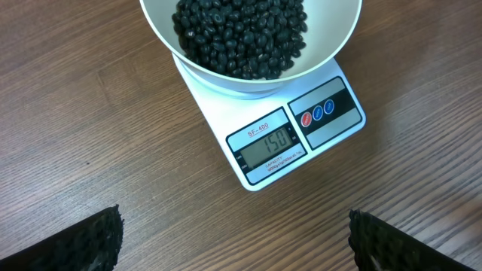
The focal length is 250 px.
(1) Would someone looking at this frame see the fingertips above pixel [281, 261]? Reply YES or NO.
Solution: YES.
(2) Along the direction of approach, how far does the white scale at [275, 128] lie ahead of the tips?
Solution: Roughly 15.5 centimeters.
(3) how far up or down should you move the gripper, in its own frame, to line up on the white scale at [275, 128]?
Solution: Down: 3.0 centimeters.
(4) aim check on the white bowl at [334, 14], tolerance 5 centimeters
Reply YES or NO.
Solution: NO.
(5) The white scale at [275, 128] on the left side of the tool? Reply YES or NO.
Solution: NO.
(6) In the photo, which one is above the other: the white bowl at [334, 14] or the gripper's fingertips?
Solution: The white bowl at [334, 14].
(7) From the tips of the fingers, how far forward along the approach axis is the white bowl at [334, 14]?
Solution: Roughly 16.5 centimeters.
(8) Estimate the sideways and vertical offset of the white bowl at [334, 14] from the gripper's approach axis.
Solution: Right: 8.0 centimeters / up: 7.4 centimeters.
